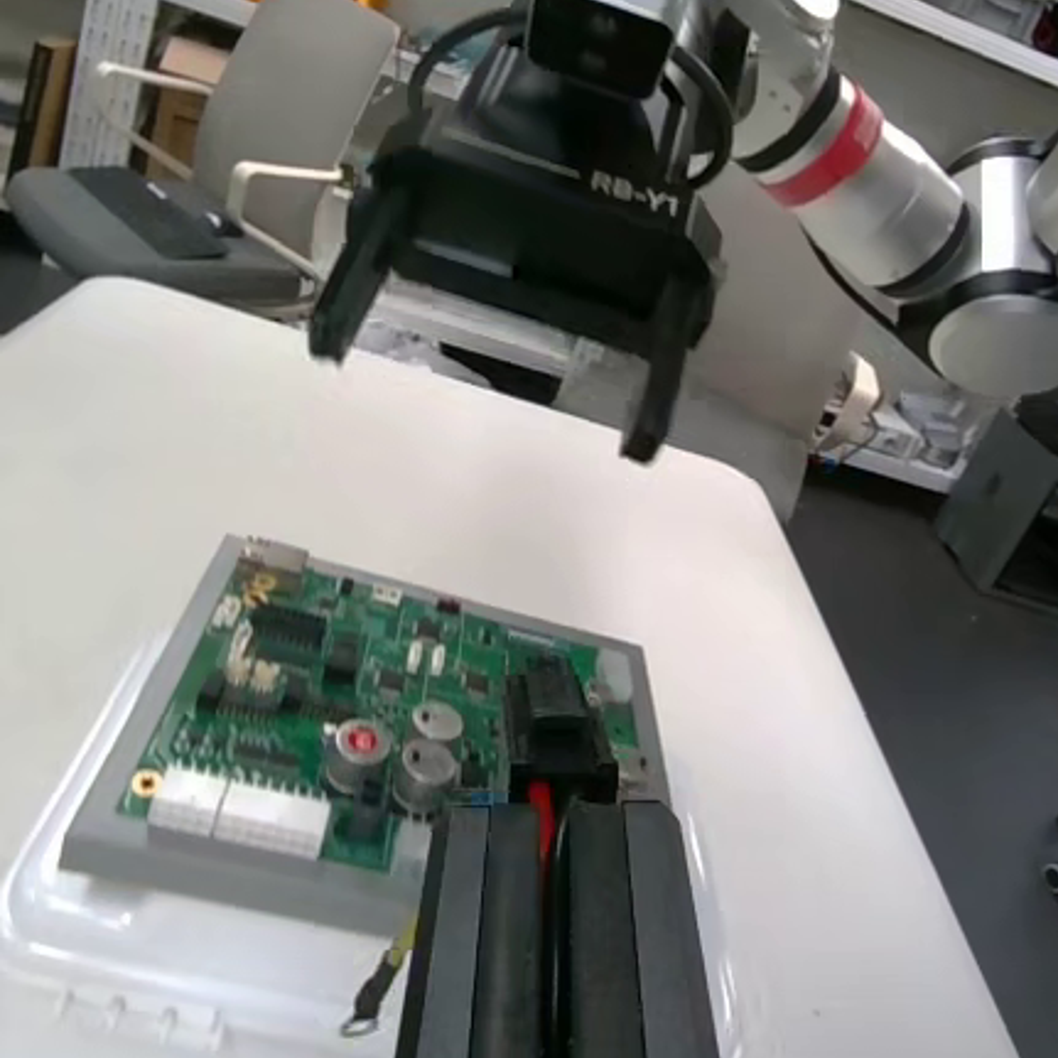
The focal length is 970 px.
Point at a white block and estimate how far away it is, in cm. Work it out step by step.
Position in the image: (251, 818)
Endpoints: (221, 809), (324, 830)
Size in the image = √((324 − 221)² + (830 − 809)²) = 105 px
Physical size ≈ 3.0 cm
Depth = focal length × physical size / size in the image = 970 × 3.0 / 105 = 27.7 cm
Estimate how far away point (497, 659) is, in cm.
39.0
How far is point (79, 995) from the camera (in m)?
0.29
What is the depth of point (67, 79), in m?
2.24
